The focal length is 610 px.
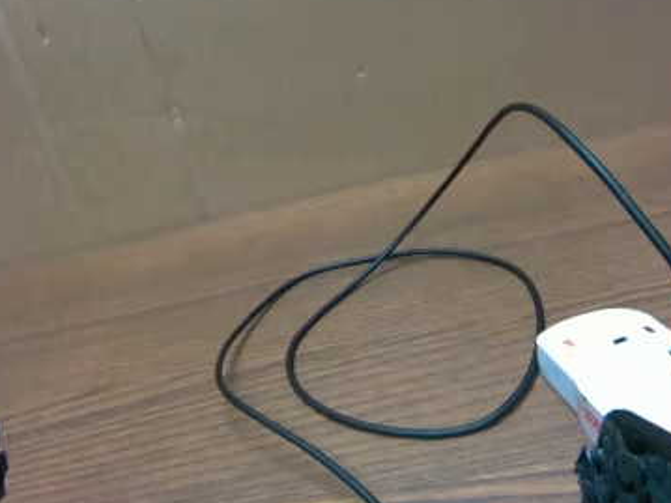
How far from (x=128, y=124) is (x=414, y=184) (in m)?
0.297

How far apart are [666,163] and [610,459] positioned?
50.4 cm

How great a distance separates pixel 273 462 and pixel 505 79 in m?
0.426

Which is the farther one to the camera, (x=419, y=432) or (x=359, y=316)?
(x=359, y=316)

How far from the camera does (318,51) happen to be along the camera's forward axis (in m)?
0.573

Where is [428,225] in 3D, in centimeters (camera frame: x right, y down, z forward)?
(8.0, -2.3, 52.7)

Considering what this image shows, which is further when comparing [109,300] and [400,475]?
[109,300]

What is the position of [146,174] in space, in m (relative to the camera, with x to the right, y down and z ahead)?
(-0.201, -0.082, 0.631)

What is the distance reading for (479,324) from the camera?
15.77 inches

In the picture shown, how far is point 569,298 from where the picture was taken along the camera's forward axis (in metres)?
0.403

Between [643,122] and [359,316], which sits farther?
[643,122]

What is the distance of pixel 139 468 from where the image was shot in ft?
1.173

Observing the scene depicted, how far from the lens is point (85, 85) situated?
586 millimetres

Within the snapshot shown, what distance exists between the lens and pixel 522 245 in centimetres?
46.7

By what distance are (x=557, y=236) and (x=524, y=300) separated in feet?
0.269

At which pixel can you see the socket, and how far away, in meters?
(655, 373), 0.259 meters

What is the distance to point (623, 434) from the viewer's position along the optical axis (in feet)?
0.298

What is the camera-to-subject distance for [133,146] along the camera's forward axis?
0.616 meters
